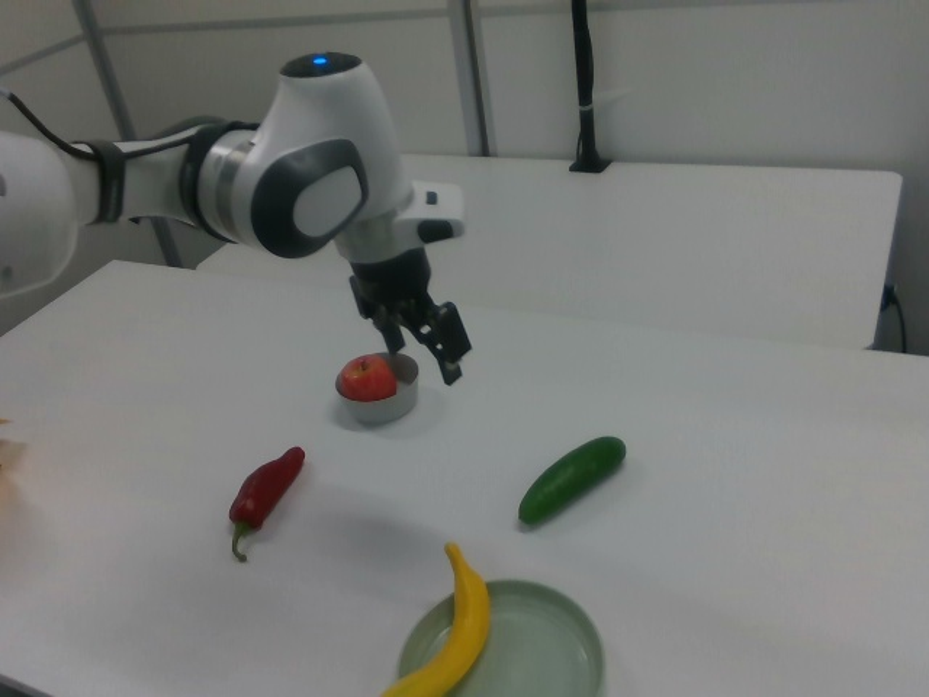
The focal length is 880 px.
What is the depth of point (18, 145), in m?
0.549
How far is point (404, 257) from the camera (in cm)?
82.9
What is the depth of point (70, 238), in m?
0.573
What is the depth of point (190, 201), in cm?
74.1
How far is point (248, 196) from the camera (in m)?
0.688
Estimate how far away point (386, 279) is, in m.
0.834
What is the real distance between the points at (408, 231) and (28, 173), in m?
0.338
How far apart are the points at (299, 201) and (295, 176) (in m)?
0.019
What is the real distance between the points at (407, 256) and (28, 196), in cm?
36.2
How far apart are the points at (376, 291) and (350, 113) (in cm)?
18.5
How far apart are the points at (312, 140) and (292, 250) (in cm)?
9.0
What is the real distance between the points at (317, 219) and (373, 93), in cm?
12.0
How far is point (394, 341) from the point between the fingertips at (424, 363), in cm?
4.5
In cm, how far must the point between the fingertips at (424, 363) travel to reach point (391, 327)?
5.4
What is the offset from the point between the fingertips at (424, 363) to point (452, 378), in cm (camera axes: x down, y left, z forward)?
1.4, -3.1, -4.5
